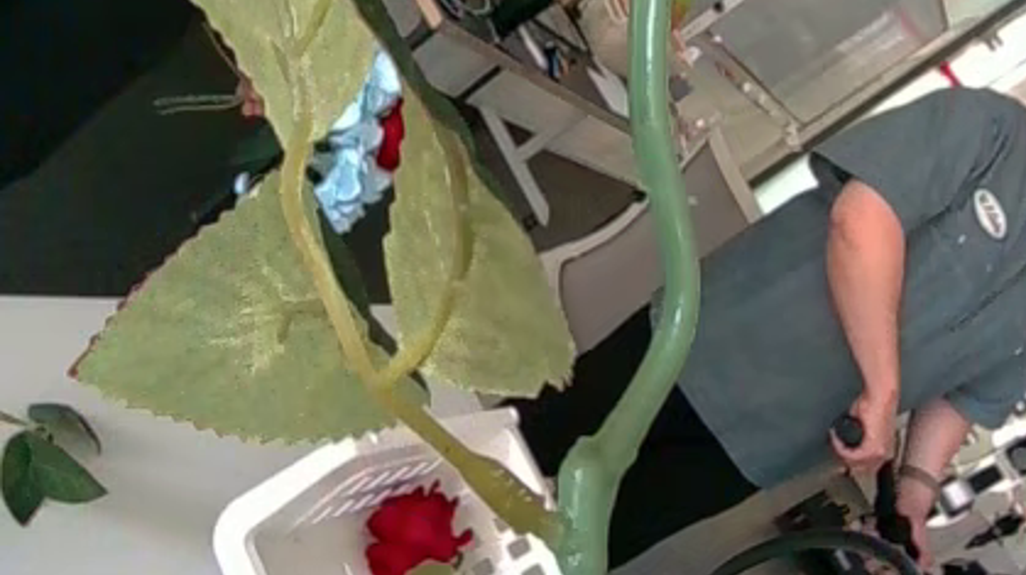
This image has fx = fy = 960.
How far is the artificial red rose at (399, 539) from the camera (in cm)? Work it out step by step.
Real size ≈ 7.2 cm
Edge pixels: (367, 555), (453, 514)
Apparent size = √((453 - 367)² + (555 - 514)²) = 95 px
Depth = focal length × real size / apparent size = 960 × 7.2 / 95 = 72.8 cm
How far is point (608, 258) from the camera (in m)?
2.322
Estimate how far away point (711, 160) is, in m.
2.241
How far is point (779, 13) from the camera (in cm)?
422.7
